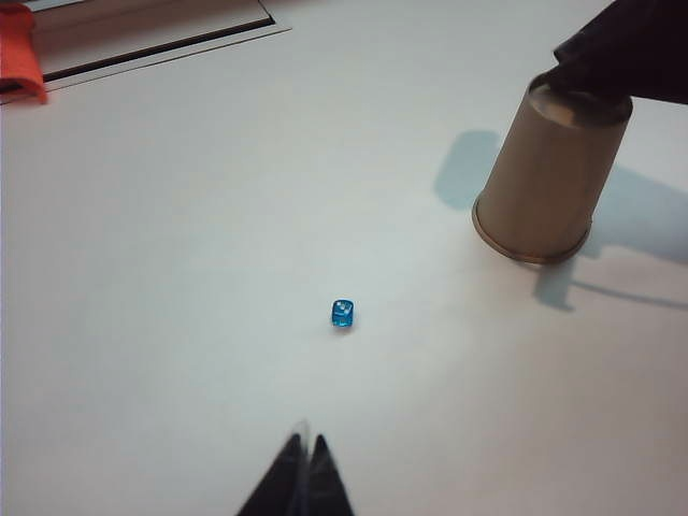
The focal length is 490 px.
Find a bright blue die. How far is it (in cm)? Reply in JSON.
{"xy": [342, 309], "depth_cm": 27.1}
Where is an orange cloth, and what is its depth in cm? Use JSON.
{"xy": [19, 69], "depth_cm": 40.1}
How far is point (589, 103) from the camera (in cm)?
24.4
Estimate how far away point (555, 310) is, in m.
0.28
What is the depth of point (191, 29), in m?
0.48
